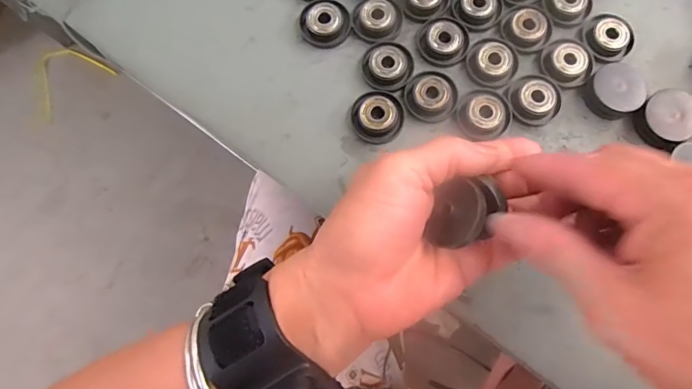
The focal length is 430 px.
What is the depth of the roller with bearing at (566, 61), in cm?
27.5
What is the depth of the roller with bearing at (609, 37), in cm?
27.8
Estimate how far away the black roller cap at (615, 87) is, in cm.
26.9
